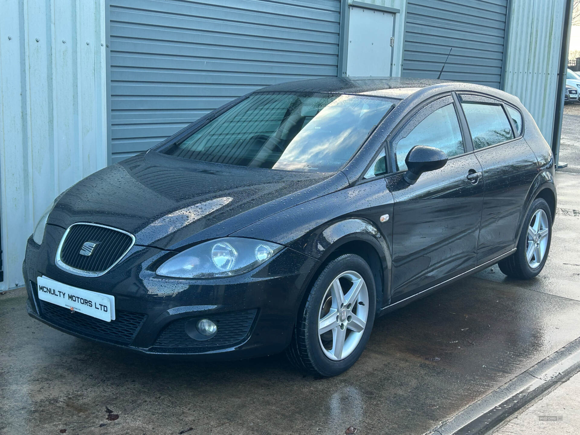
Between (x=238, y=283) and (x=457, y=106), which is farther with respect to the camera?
(x=457, y=106)

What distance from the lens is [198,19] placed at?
22.6ft

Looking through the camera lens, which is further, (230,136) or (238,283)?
(230,136)

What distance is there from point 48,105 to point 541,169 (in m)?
4.00

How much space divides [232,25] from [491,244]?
378 centimetres

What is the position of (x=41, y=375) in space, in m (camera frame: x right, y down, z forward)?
(-1.35, 0.86, 3.71)

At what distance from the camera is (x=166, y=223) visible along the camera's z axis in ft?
11.2

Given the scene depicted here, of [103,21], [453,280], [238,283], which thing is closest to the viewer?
[238,283]

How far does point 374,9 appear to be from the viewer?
30.6ft

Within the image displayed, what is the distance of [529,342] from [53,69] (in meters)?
4.09

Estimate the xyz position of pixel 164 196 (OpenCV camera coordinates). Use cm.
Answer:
(-68, -11, 369)

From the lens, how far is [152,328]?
327 cm

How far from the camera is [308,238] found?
11.4 feet

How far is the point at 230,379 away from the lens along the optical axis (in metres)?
3.73

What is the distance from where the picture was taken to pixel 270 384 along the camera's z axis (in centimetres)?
370

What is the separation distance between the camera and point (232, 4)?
7211mm

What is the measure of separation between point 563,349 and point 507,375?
0.64 meters

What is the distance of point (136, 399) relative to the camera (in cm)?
345

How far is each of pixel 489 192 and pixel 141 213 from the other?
2.54 meters

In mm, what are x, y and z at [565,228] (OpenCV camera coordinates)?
(3239, 130, 8078)

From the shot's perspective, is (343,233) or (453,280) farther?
(453,280)

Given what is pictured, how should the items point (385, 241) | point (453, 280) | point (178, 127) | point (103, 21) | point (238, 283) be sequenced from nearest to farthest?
1. point (238, 283)
2. point (385, 241)
3. point (453, 280)
4. point (103, 21)
5. point (178, 127)

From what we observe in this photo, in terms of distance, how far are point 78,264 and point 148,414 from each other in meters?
0.83
